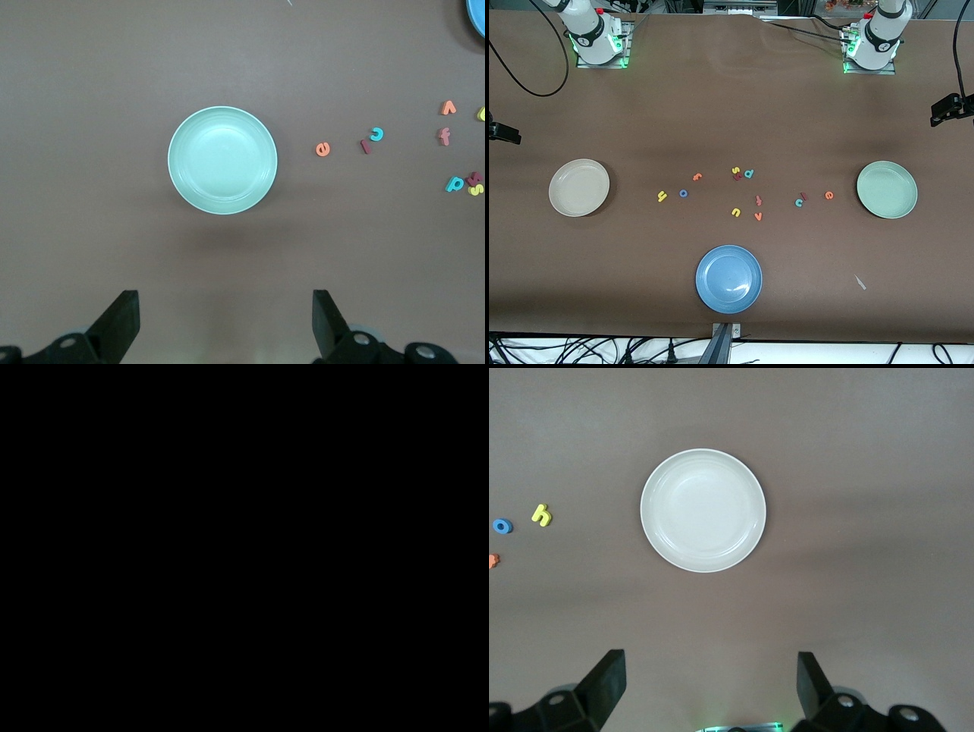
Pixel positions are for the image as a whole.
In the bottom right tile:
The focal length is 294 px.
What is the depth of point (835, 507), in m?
0.487
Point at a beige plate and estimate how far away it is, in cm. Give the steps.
Position in the image: (704, 510)
Edge pixels: (640, 510), (766, 510)
Size in pixels = 766 - 640 = 126 px
Actual size ≈ 19.9 cm
Distance = focal length · actual size / size in pixels = 294 · 19.9 / 126 = 46.4 cm
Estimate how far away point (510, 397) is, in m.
0.427
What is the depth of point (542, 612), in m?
0.541
